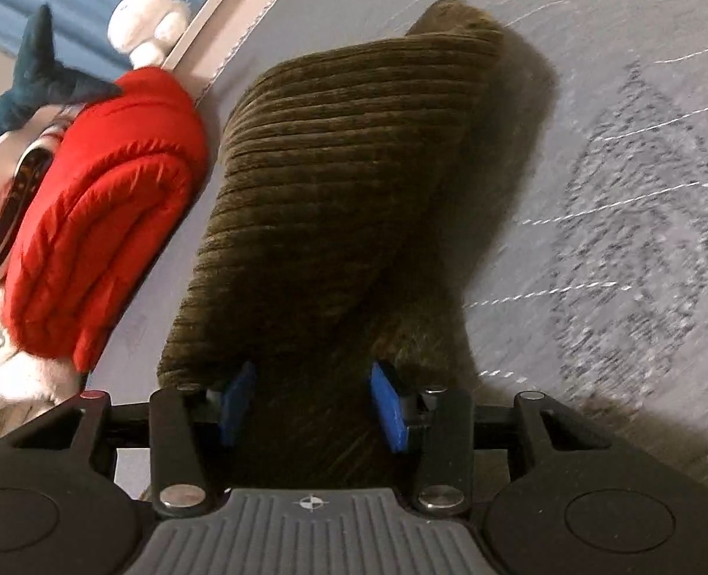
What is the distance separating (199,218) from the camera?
2.011ft

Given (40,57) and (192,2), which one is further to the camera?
(192,2)

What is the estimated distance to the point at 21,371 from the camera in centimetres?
78.2

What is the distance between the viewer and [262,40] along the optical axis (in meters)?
0.81

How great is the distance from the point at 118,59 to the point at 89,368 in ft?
4.47

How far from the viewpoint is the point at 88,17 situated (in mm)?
1296

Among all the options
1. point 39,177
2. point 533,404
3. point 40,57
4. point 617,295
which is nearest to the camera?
point 533,404

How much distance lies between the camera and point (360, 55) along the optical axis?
156 mm

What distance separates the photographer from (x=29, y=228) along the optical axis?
2.002 ft

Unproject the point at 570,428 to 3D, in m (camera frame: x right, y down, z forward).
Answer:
(0.045, 0.029, 0.079)

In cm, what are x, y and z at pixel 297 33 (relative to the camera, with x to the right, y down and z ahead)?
(-8.7, -42.0, 63.3)

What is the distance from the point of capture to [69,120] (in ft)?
2.39

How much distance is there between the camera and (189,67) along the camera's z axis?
38.98 inches

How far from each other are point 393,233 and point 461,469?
0.355ft

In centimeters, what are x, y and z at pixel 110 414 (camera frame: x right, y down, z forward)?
(-5.1, 2.8, 8.0)

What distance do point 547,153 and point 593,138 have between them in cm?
2.6

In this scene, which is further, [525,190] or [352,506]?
[525,190]

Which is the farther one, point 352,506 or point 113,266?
point 113,266

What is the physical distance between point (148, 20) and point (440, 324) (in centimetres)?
119.5

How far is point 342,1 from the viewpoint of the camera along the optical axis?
20.84 inches

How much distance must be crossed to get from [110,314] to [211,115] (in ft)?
1.53

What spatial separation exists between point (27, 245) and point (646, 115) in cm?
82.2

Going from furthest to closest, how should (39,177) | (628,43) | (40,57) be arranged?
(39,177), (40,57), (628,43)
